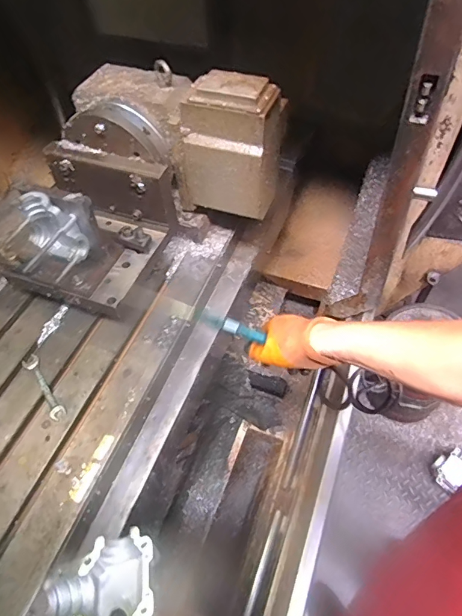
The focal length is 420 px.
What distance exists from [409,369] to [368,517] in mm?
1167

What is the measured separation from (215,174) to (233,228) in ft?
0.833

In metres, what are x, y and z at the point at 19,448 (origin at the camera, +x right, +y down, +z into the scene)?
(-0.432, 0.288, 0.865)

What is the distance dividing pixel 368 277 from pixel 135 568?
2.478 feet

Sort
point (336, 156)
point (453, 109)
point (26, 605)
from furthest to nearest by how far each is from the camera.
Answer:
point (336, 156)
point (453, 109)
point (26, 605)

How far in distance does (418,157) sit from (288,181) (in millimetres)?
830

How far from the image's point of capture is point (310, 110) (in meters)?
1.849

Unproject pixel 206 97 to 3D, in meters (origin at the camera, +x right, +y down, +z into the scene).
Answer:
(-0.052, -0.441, 0.906)

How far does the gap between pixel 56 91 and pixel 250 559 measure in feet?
5.980

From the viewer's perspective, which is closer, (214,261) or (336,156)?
(214,261)

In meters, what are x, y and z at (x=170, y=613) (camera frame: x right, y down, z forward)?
(-0.154, 0.779, 1.060)

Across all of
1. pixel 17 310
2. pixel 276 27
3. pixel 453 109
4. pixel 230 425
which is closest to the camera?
pixel 453 109

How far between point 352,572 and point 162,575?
0.613 m

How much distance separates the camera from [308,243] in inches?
72.96

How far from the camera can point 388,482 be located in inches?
58.28

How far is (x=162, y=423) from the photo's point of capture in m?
0.965

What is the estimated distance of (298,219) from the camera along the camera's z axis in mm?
1879

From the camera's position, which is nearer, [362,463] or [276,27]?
[362,463]

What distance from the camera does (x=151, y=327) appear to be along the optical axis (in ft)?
3.329

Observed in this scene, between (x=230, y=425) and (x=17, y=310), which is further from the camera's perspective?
(x=230, y=425)

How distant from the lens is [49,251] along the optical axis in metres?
0.901

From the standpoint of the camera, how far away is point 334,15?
1571mm

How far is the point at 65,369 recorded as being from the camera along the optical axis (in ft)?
3.181
